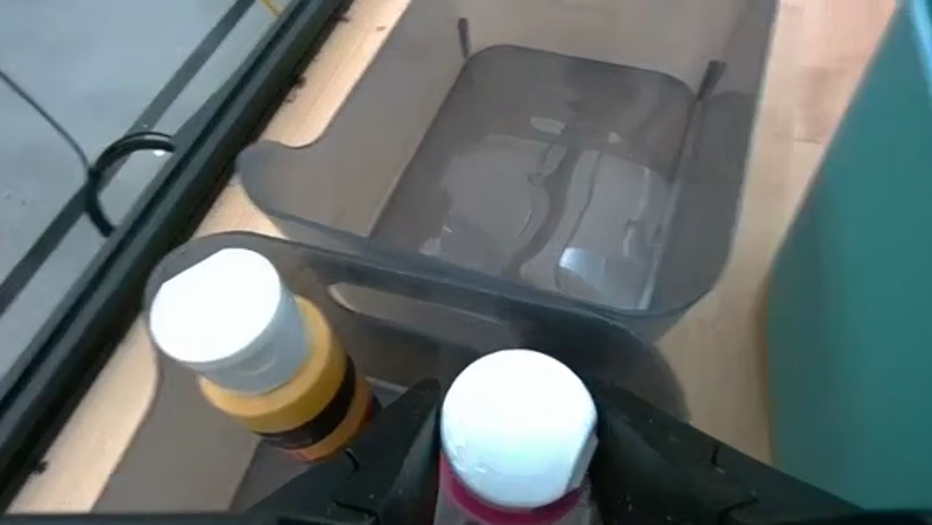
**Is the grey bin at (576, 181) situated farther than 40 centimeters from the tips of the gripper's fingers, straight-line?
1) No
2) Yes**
1

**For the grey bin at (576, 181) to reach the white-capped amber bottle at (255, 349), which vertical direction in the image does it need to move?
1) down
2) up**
1

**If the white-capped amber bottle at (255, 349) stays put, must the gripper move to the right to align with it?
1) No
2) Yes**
1

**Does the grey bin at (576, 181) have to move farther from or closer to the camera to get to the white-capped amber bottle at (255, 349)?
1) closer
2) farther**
1

